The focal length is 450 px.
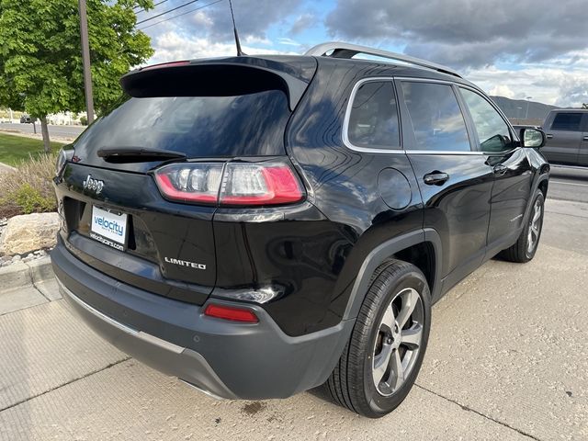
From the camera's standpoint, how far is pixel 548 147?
12688 millimetres

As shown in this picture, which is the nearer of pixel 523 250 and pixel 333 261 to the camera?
pixel 333 261

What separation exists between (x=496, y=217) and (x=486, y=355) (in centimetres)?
111

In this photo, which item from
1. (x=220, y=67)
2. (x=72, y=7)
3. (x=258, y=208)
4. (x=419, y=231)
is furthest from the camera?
(x=72, y=7)

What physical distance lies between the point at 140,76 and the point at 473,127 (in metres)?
2.28

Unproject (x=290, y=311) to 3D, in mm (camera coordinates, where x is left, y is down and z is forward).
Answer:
(12, 355, 1731)

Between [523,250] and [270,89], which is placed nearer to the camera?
[270,89]

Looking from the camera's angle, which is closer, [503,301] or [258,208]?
[258,208]

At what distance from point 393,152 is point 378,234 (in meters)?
0.49

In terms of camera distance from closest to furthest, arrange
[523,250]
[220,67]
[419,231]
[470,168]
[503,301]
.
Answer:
[220,67] < [419,231] < [470,168] < [503,301] < [523,250]

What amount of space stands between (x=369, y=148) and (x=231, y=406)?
1.55 meters

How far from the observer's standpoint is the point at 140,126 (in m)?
2.14

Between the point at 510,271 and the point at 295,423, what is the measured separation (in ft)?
10.3

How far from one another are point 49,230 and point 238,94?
3.57m

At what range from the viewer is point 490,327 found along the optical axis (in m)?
3.29

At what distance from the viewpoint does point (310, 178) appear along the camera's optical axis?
1.76 meters

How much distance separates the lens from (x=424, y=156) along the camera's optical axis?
249 centimetres

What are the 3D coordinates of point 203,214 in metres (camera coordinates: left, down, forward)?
(0.34, -0.02, 1.66)

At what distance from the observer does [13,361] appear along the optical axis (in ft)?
9.18

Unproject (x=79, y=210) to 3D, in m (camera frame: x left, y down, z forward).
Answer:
(1.13, -0.05, 2.35)

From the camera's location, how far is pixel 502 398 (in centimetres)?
247

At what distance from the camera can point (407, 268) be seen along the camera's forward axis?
89.0 inches

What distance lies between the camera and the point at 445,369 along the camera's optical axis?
108 inches
